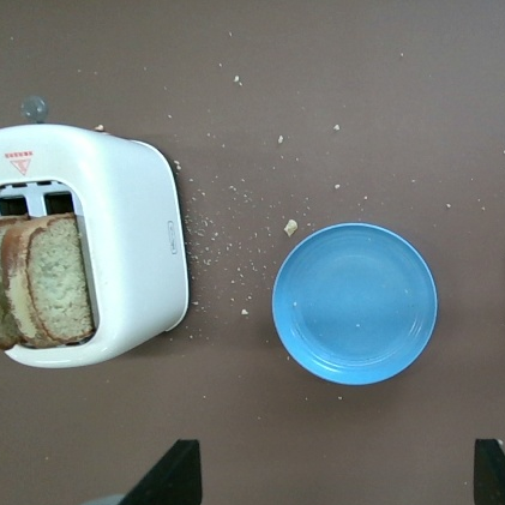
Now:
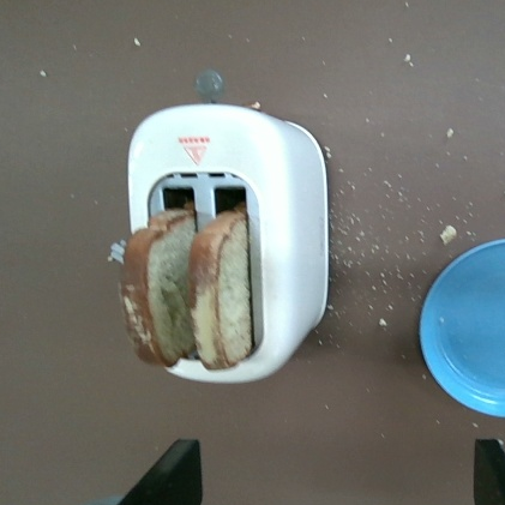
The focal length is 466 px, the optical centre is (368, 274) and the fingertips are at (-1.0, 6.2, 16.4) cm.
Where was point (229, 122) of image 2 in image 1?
[50, 138]
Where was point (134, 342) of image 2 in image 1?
out of view
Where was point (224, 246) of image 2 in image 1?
[39, 237]
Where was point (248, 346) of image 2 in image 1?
[86, 328]
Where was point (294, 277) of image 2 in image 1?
[125, 265]
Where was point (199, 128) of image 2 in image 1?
[23, 144]
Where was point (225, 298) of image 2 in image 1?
[48, 283]
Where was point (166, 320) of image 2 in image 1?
out of view
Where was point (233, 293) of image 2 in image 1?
[60, 280]
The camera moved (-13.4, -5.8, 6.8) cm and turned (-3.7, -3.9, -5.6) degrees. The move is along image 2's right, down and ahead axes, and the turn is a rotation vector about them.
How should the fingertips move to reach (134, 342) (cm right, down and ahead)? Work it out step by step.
Same point in image 1: out of view, so can't triangulate
Depth ≈ 30.7 cm
Right of the camera = (x - centre x) × depth / focal length = (134 - 368) × 30.7 / 466 = -15.4 cm
Down from the camera = (y - centre y) × depth / focal length = (342 - 274) × 30.7 / 466 = 4.5 cm
Offset = (right, down, depth) - fingertips = (-15.4, 4.5, 30.7) - (-1.0, 6.2, 16.4) = (-14.4, -1.7, 14.3) cm
Is that point where the fingertips would close? no
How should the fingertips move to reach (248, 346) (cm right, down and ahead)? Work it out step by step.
Same point in image 1: (86, 328)
Lens distortion: small
Without the rotation = (86, 328) rotated by (3.7, 3.9, 5.6) degrees = (126, 271)
Disparity in x = 126 - 248 = -122 px
Pixels from centre = 126 - 368 = -242 px
Depth = (focal length × move right - pixels from centre × move ahead) / disparity = (466 × (-13.4) - (-242) × 6.8) / (-122) = (-6244.4 - (-1645.6)) / (-122) = -4598.8 / (-122) = 37.7 cm
Right of the camera = (x - centre x) × depth / focal length = (248 - 368) × 37.7 / 466 = -9.7 cm
Down from the camera = (y - centre y) × depth / focal length = (346 - 274) × 37.7 / 466 = 5.8 cm
Offset = (right, down, depth) - fingertips = (-9.7, 5.8, 37.7) - (-1.0, 6.2, 16.4) = (-8.7, -0.4, 21.3) cm
Is that point where the fingertips would close? no
